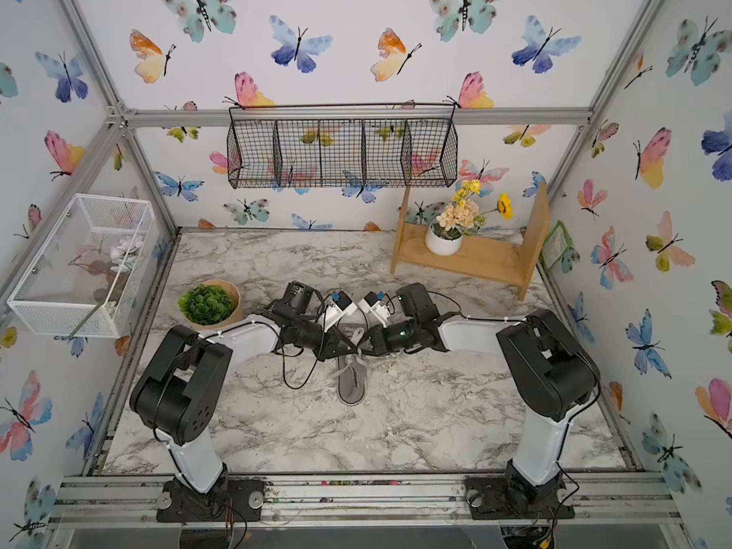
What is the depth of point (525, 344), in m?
0.53
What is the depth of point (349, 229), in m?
1.25
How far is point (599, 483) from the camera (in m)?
0.78
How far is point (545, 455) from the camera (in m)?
0.59
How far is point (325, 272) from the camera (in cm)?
113.1
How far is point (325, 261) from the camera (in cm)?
115.9
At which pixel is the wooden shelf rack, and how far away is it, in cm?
(511, 260), 106.2 cm
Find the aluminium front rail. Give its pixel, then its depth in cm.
(290, 501), 76.3 cm
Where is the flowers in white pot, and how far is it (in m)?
(461, 216), 0.922 m
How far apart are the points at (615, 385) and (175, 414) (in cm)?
98.9
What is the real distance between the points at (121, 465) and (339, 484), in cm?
46.1
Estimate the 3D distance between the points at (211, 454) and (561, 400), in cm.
53.2
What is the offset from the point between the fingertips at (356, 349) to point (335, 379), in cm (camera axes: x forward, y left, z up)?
3.1, 4.9, -7.8
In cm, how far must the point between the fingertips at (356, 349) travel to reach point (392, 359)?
13.1
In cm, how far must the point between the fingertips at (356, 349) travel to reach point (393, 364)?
13.1
